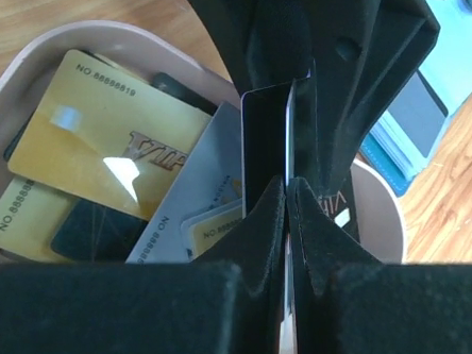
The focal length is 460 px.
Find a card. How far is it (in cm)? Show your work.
Position in the image: (111, 135)
Edge pixels: (38, 106), (176, 176)
Apparent span = √((176 - 38)² + (176 - 106)²) = 155 px
Real span ≈ 5.9 cm
Distance from the camera = focal length × real span / apparent span = 460 × 5.9 / 155 = 17.5 cm
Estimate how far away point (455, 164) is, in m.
0.328
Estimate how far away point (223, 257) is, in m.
0.082
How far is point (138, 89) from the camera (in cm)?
19.6
